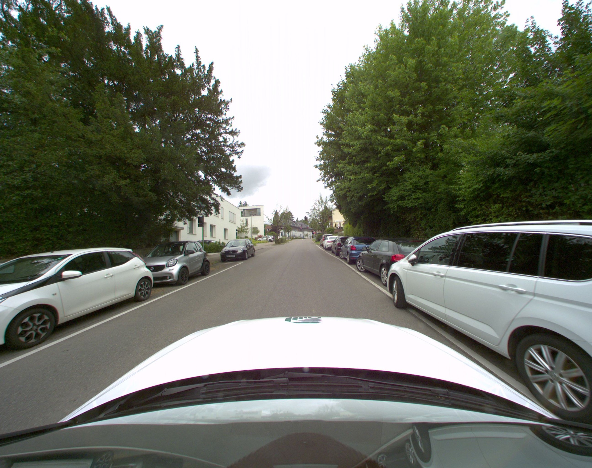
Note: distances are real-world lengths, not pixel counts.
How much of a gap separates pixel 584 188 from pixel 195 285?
9.95 m

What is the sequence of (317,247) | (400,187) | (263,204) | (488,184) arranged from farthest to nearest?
1. (263,204)
2. (317,247)
3. (400,187)
4. (488,184)

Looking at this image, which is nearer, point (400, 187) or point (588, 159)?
point (588, 159)

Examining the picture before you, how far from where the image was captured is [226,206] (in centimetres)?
3973

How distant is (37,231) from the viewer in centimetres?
734

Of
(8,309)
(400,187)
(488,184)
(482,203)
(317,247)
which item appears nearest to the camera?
(8,309)

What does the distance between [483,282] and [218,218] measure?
36809 mm

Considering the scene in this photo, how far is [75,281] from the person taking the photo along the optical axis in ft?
13.4

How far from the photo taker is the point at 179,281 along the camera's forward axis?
292 inches

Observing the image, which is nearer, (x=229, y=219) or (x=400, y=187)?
(x=400, y=187)

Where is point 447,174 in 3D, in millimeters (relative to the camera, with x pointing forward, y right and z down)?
(9530, 6353, -2464)

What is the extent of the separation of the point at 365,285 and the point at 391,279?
165cm

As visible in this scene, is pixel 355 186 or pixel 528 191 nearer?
pixel 528 191

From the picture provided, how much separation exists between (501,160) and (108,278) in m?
10.1

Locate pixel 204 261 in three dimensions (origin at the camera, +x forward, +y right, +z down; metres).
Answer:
(9.43, -4.07, 1.19)

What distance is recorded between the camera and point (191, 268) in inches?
331

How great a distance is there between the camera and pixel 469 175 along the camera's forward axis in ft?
23.2

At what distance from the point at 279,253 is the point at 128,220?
34.5ft

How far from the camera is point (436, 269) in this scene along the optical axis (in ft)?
11.0

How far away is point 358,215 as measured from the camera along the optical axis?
60.4 feet

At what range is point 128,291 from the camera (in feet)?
17.5

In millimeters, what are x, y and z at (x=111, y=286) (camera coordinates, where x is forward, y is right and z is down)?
(4841, -4116, 1154)

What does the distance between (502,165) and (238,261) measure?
12983 millimetres
